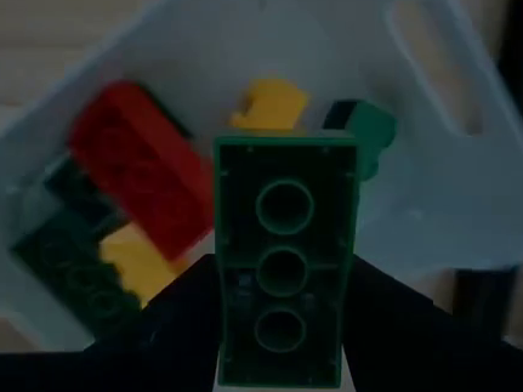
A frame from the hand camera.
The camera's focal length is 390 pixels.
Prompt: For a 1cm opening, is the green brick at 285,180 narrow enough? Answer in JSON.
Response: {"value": false}

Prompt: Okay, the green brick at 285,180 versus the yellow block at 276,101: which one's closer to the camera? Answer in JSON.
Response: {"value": "green brick"}

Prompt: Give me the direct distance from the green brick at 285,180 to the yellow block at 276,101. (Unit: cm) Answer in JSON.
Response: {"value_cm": 8.4}

